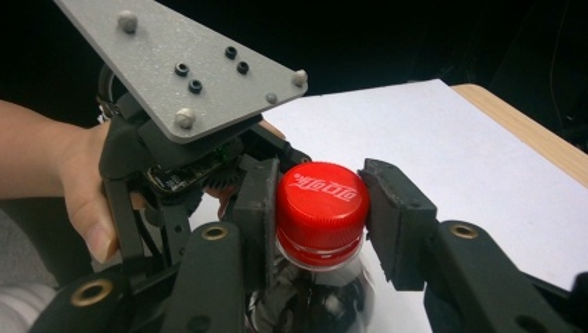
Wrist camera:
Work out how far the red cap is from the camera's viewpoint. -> 8.7 cm.
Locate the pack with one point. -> Not in view.
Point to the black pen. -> Can't see any black pen.
